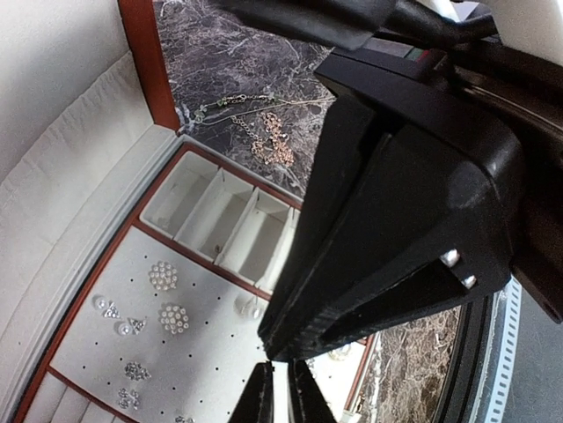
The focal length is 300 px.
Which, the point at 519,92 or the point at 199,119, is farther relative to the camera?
the point at 199,119

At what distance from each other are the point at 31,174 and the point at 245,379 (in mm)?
141

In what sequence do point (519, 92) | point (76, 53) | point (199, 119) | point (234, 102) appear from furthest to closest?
point (234, 102) > point (199, 119) > point (76, 53) > point (519, 92)

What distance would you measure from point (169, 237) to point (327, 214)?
109mm

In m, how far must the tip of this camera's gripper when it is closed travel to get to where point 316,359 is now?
0.062

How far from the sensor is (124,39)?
12.6 centimetres

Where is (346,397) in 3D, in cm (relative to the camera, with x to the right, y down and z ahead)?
(4.0, 10.1, 14.1)

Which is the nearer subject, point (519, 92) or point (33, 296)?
point (519, 92)

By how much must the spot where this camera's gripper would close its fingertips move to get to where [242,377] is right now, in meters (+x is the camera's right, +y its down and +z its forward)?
(-0.018, 0.028, 0.042)

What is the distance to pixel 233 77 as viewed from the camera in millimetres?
300

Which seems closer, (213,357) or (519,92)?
(519,92)

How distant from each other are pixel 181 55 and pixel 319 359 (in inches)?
12.51

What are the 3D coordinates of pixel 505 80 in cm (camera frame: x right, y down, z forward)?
(4.5, -2.6, 4.3)

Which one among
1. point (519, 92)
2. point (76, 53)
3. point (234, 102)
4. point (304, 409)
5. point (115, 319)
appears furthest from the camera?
point (234, 102)

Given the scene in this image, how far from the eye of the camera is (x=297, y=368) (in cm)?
8.2

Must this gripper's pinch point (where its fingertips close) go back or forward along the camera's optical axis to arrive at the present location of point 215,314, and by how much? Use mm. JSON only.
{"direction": "forward", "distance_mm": 52}

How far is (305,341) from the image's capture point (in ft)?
0.263

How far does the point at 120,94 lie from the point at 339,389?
0.200 m

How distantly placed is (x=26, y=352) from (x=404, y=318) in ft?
0.555

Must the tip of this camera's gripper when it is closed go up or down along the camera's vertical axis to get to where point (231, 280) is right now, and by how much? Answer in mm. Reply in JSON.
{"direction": "up", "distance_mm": 19}

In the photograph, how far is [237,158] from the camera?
0.259 m

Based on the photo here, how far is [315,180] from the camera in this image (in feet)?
0.250

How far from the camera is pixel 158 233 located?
15.3cm

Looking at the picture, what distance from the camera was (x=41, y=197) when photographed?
0.376 feet

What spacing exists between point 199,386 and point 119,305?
55mm

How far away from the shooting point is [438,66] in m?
0.054

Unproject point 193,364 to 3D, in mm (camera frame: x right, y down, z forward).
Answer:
(-39, 73, 130)
